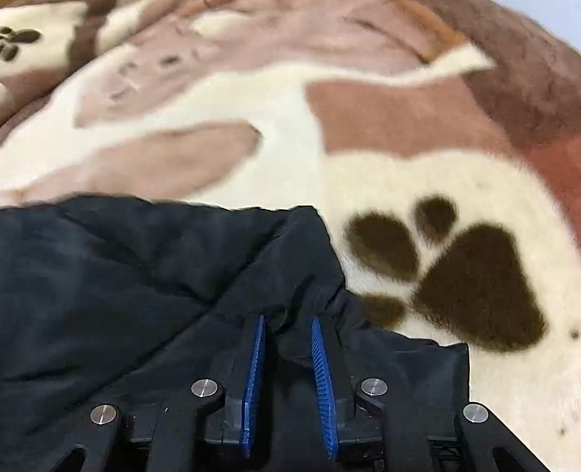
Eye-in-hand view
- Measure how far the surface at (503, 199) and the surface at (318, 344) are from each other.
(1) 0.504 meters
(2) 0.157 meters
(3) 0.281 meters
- (2)
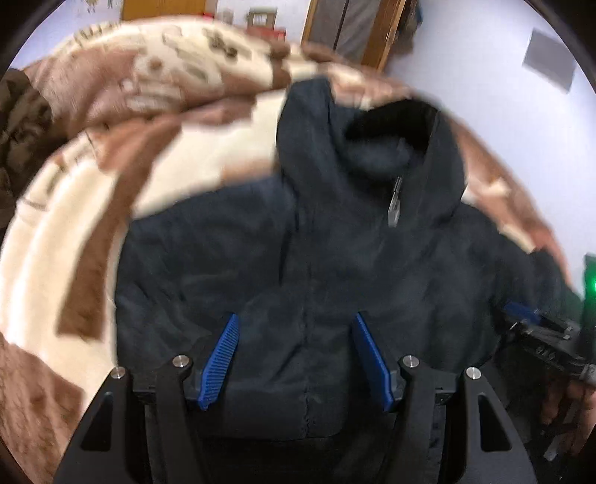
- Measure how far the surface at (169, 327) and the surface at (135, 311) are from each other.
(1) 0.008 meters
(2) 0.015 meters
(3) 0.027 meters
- (3)
